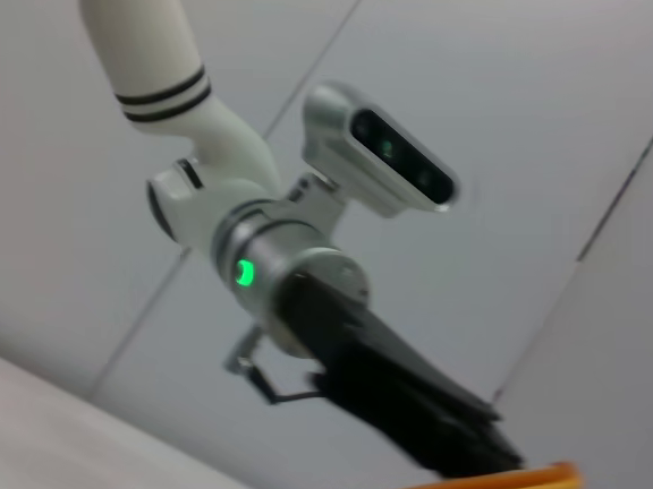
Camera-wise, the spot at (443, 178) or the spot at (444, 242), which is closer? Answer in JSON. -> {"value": "spot at (443, 178)"}
